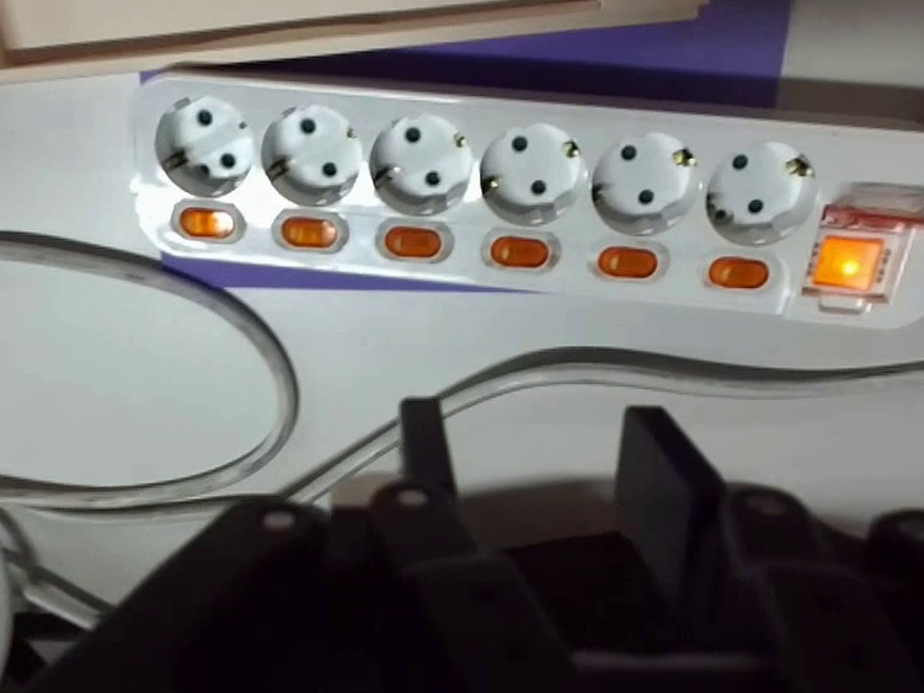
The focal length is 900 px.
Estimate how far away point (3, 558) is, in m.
0.476
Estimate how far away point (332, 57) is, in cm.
36.2
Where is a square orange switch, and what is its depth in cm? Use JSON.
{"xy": [847, 255], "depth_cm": 33.9}
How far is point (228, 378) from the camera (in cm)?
43.3
